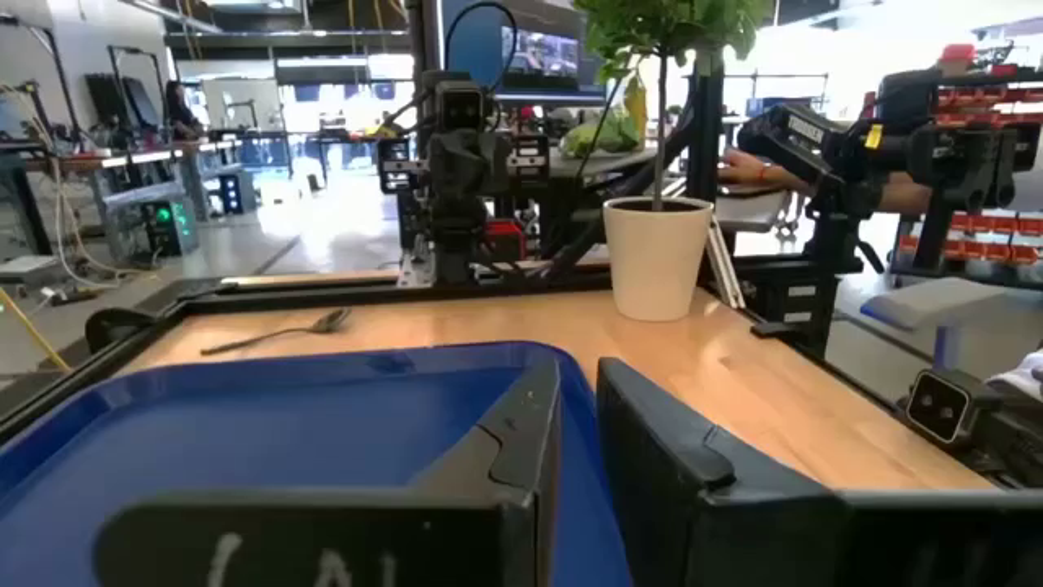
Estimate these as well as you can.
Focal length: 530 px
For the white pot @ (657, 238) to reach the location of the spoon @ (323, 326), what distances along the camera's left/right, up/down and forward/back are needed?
Left by 39.8 centimeters, down by 10.3 centimeters, forward by 4.0 centimeters
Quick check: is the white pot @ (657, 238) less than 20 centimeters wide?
Yes
